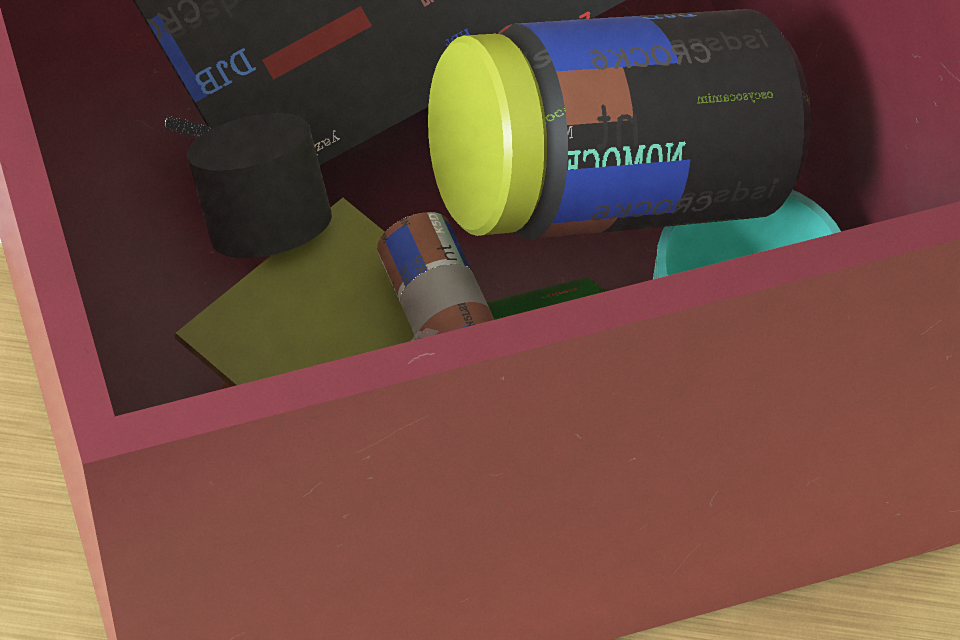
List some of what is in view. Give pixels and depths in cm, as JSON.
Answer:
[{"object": "cylinder", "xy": [259, 185], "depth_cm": 98.4}]

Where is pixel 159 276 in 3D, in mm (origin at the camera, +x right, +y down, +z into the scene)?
(-117, -16, 1092)

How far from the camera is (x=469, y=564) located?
3.082 feet

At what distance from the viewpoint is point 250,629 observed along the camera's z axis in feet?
3.055

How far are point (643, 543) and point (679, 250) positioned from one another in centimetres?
12.4

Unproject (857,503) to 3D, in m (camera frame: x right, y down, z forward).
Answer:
(0.125, 0.061, 0.991)

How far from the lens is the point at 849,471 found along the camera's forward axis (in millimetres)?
967

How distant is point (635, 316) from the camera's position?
83.7 cm

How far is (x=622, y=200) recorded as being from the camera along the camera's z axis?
37.61 inches

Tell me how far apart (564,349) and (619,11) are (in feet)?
1.139

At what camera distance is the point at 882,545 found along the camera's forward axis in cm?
102.9

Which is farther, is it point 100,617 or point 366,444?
point 100,617

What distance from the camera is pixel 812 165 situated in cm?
108.4

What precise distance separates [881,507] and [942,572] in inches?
2.32

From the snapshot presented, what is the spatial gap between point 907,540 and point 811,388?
0.476 feet

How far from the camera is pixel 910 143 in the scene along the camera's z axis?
0.972m

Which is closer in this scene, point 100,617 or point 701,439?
point 701,439

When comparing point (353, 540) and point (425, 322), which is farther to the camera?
point (425, 322)
